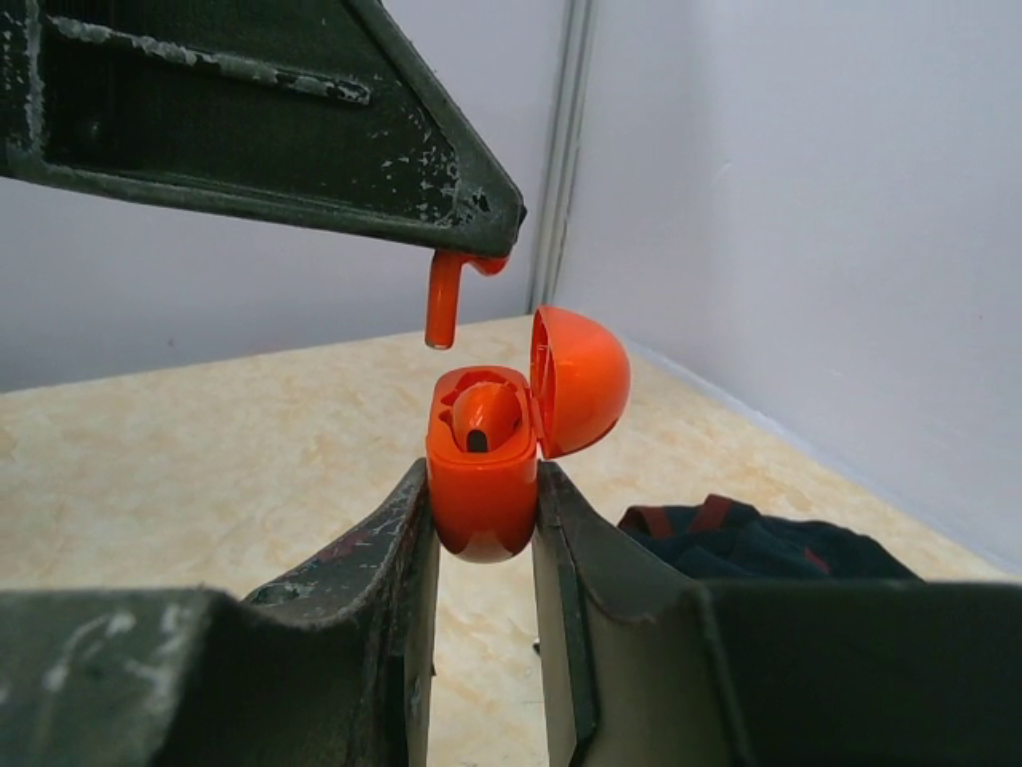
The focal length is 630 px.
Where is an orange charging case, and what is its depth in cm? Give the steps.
Pixel: (491, 416)
Edges: (436, 526), (586, 320)
Size in the image = √((586 − 436)² + (526 − 320)²) = 255 px
True size ≈ 4.8 cm
Depth = focal length × true size / size in the image = 630 × 4.8 / 255 = 11.9 cm
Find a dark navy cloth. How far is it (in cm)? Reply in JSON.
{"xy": [719, 539], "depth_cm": 42.6}
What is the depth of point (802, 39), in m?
0.59
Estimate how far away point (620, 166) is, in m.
0.82
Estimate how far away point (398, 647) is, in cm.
7.8
